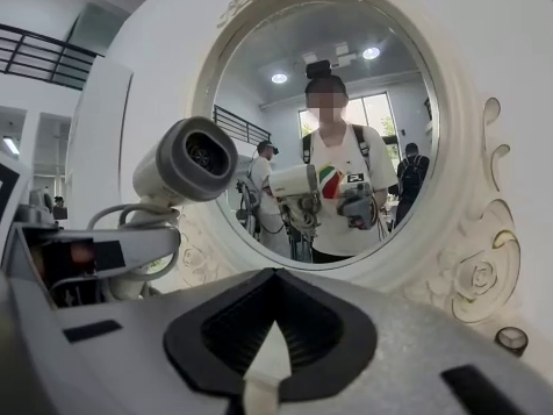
**Question:** Measure the width of the dryer seen at column 187, row 159 from the image. Use a full sentence.
**Answer:** Side to side, the width of the dryer seen at column 187, row 159 is about 63 mm.

